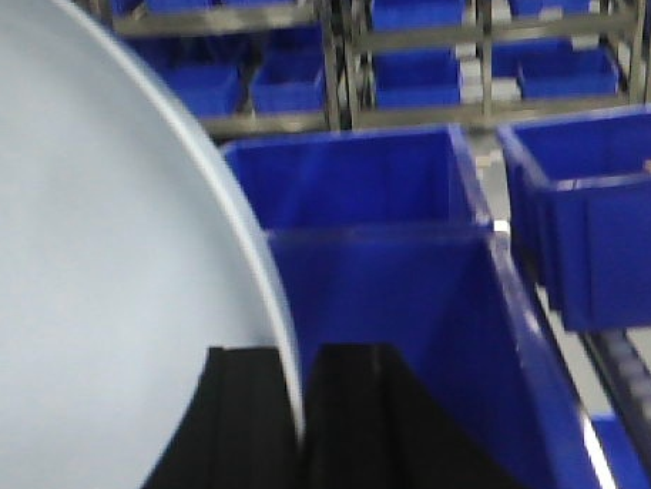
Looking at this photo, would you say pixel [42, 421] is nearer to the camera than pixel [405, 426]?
No.
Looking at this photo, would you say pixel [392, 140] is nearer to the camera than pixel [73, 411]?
No.
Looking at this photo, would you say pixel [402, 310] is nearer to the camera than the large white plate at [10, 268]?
No.
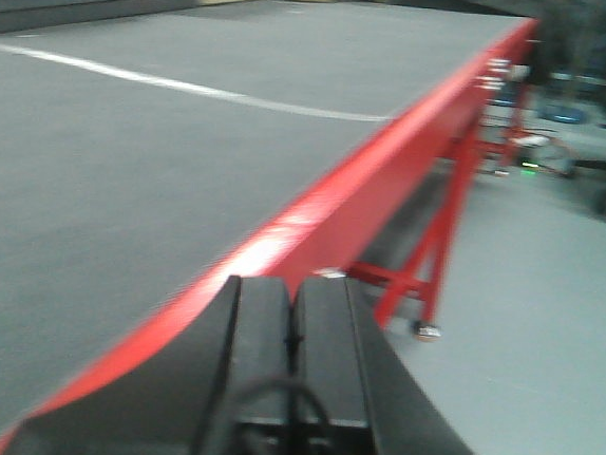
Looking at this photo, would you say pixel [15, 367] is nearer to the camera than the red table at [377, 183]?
Yes.
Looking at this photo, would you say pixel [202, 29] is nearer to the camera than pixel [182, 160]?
No.
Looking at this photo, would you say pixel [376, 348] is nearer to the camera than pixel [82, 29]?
Yes.
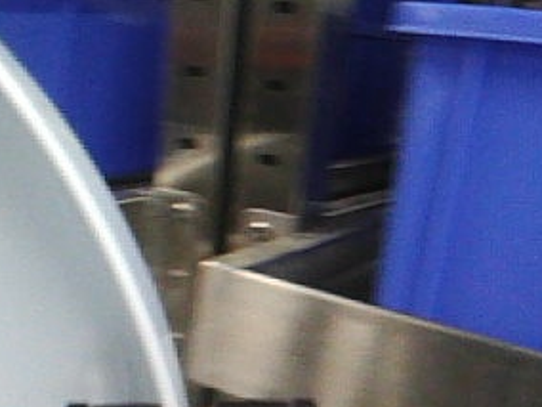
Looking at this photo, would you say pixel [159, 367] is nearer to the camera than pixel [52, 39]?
Yes.
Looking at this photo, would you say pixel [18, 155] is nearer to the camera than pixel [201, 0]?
Yes.
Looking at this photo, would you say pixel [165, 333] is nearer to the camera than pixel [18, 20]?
Yes.
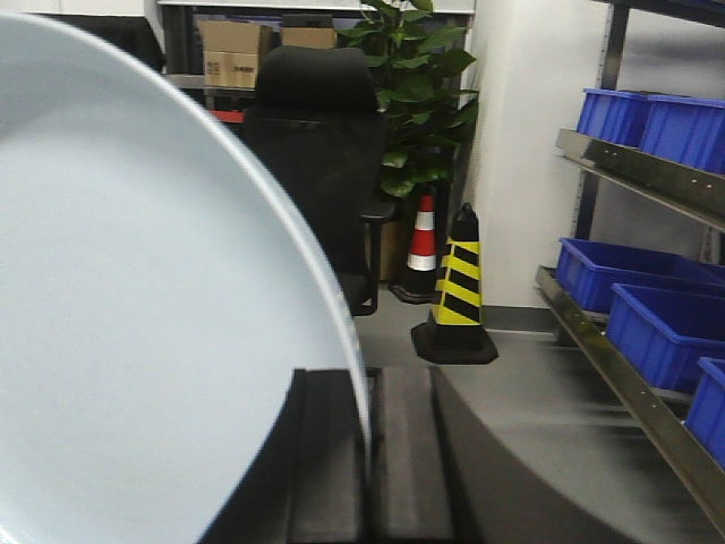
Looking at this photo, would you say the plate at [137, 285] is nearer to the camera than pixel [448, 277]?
Yes.
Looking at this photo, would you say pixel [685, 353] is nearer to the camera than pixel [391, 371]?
No.
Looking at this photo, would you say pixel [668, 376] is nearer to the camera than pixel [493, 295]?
Yes.
